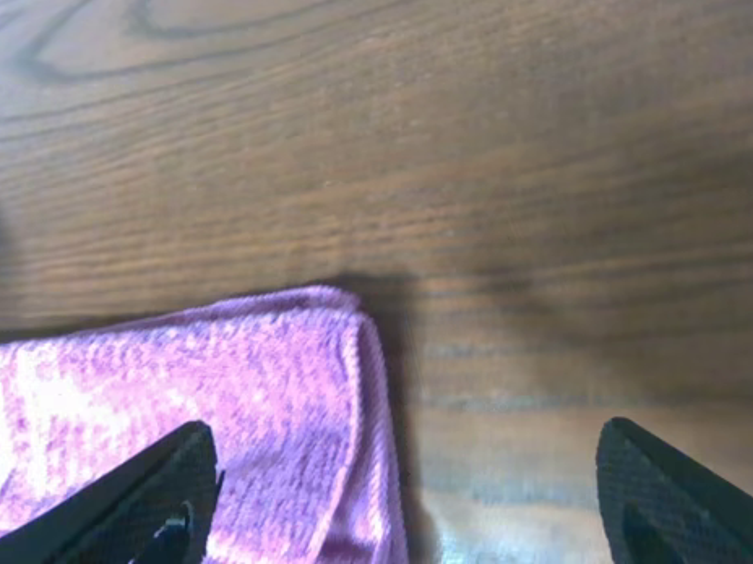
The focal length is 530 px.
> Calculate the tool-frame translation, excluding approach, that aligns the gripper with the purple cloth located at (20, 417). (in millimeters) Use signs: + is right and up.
-161, -77
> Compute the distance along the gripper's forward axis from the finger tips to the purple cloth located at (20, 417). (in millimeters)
102
